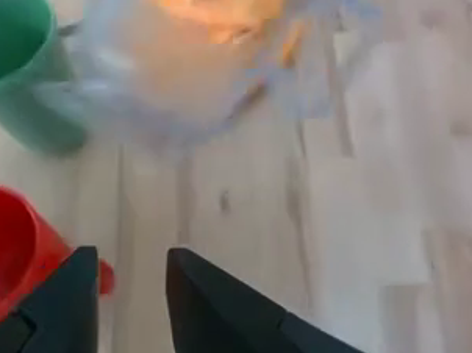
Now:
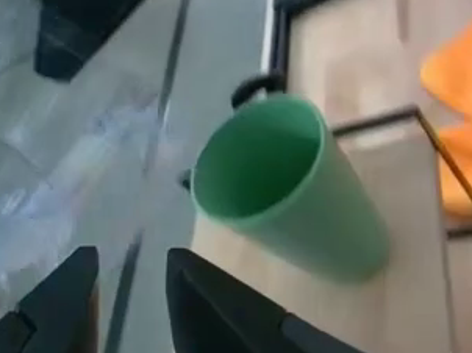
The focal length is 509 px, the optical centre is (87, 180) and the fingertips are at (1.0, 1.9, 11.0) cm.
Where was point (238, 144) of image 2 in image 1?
out of view
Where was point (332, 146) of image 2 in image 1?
[55, 37]
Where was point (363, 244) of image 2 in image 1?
[68, 124]
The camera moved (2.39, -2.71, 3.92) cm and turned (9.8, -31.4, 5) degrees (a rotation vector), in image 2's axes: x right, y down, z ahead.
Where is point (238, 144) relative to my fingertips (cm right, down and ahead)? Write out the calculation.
Match in image 1: out of view, so can't triangulate
Depth by eye ≈ 32.9 cm
Right of the camera = (x - centre x) × depth / focal length = (238 - 87) × 32.9 / 509 = 9.8 cm
Down from the camera = (y - centre y) × depth / focal length = (144 - 180) × 32.9 / 509 = -2.3 cm
From the fingertips = (right, down, depth) - fingertips = (9.8, -2.3, 32.9) - (1.0, 1.9, 11.0) = (8.8, -4.2, 21.9) cm
If I closed now, would that point be between the fingertips? no
